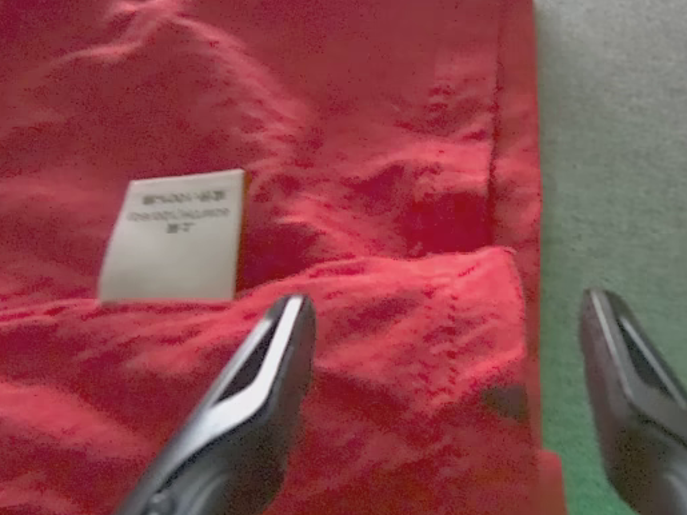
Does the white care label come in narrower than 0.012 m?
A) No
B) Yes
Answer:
A)
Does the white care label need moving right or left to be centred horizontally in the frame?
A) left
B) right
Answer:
B)
